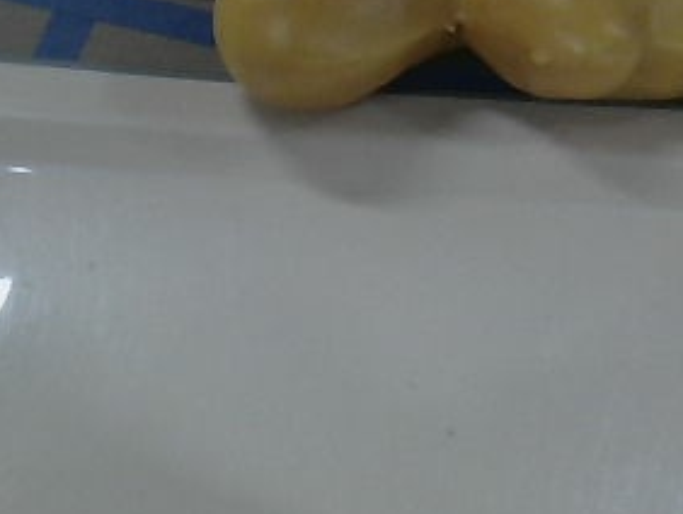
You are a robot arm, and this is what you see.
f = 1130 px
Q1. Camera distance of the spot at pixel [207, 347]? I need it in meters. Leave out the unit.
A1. 0.212

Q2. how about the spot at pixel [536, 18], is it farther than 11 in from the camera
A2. No.

